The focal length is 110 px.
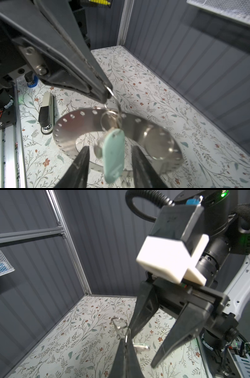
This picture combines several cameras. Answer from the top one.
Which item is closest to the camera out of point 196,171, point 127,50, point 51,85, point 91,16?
point 51,85

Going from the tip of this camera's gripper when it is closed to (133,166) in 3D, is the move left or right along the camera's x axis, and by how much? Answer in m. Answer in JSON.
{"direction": "right", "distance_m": 0.021}

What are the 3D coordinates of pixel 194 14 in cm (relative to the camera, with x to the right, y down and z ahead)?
(30.1, -32.8, 50.1)

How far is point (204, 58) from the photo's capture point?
1.728 ft

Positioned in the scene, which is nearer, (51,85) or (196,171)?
(51,85)

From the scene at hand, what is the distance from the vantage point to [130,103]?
0.509 m

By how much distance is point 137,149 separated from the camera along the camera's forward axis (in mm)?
91

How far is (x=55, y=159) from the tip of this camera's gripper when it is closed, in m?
0.314

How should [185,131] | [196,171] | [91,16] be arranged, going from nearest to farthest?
[196,171], [185,131], [91,16]

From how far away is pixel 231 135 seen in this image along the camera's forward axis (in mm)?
549

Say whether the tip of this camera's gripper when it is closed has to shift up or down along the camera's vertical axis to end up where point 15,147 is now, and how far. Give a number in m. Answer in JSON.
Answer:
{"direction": "down", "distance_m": 0.108}

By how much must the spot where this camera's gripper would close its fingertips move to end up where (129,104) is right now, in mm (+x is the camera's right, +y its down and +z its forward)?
(29, -2, 407)

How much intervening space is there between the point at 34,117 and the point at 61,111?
89mm

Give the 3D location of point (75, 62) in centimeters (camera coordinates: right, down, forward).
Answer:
(-3.1, -1.8, 6.1)

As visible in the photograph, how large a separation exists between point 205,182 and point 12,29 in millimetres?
550

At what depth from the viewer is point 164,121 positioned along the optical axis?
1.616 feet

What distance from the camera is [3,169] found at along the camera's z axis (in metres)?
0.251

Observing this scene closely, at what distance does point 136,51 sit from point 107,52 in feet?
0.747

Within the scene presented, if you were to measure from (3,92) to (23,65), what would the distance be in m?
0.392

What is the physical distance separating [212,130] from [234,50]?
0.313m

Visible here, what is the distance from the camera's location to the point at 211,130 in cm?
52.5

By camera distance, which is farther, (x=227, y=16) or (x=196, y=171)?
(x=196, y=171)

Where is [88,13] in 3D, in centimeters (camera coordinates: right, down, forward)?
(-22.4, -45.4, 60.2)

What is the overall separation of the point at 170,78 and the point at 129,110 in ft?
1.189

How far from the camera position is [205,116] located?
59.5cm

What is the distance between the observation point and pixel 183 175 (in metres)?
0.376

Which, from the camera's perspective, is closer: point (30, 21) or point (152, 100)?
point (30, 21)
